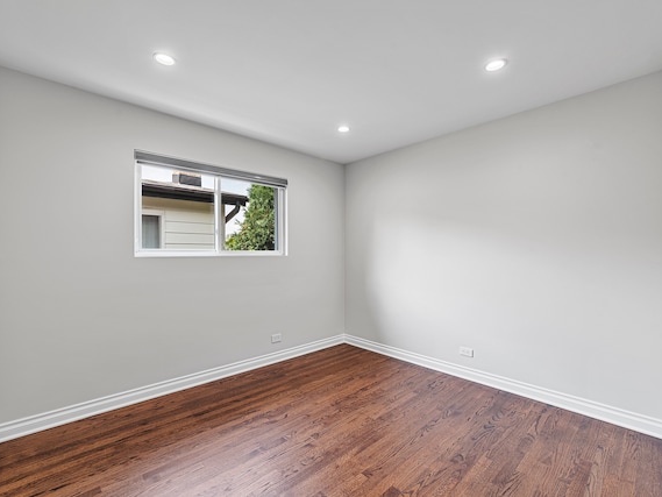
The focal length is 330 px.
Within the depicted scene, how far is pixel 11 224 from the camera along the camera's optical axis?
2.16 metres

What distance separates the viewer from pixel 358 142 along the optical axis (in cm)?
366

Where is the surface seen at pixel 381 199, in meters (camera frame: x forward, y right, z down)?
(4.05, 0.62, -0.60)

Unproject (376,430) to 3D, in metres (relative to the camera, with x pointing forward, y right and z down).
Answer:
(2.32, 0.32, 1.28)

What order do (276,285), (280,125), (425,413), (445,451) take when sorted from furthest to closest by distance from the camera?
(276,285) > (280,125) > (425,413) > (445,451)

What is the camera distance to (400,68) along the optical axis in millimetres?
2225

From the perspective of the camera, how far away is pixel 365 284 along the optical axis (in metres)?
4.26

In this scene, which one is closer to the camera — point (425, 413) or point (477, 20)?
point (477, 20)

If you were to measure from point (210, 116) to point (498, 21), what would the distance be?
7.61 ft

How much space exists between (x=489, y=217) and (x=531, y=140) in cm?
73

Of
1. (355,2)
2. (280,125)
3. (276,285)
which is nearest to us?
(355,2)

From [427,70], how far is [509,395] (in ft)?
8.98

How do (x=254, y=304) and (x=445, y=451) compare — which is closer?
(x=445, y=451)

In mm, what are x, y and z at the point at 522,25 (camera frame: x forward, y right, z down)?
(1811, 1051, -1224)

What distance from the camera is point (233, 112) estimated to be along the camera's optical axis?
286 centimetres

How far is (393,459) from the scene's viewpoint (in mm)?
1997

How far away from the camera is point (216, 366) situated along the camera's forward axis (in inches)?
126

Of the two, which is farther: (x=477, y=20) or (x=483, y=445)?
(x=483, y=445)

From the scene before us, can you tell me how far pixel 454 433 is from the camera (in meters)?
2.29

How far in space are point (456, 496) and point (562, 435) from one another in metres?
1.09

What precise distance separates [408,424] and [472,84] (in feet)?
8.34

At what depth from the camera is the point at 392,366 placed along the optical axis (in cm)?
359

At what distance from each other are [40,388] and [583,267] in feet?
13.5
